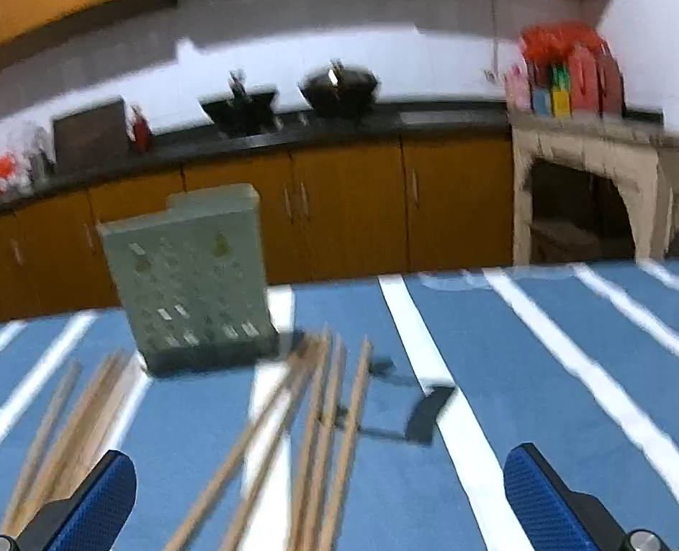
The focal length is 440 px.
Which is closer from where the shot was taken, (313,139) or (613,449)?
(613,449)

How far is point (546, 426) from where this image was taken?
0.270 meters

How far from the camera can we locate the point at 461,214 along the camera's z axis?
1543 millimetres

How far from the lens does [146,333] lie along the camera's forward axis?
1.185 ft

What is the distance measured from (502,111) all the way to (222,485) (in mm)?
2130

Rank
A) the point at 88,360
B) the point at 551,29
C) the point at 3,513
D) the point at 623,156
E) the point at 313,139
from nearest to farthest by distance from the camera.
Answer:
the point at 3,513 → the point at 88,360 → the point at 623,156 → the point at 313,139 → the point at 551,29

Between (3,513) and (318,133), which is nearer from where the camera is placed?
(3,513)

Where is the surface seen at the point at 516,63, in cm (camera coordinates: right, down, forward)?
(85.9, -104.9, 186.9)

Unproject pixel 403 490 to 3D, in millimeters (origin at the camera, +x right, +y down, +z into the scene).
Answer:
(38, 124, 235)

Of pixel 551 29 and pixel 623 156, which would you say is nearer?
pixel 623 156

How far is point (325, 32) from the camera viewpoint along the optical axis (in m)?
1.790

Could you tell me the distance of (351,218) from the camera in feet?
5.023

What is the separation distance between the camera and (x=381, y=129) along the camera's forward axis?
1431mm

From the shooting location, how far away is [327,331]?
16.54 inches

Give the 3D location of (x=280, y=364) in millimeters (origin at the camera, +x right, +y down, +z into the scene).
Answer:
(-51, 77, 379)

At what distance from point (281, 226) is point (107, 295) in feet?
2.401

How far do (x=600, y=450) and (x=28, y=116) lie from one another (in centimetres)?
250.7

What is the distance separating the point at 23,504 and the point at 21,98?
7.672 ft

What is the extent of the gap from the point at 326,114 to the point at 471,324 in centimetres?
143.2

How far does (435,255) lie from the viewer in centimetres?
159.9

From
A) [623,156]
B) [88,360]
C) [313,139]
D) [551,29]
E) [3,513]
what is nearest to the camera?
[3,513]

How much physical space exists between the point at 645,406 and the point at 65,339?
593 millimetres

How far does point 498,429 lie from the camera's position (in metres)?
0.275
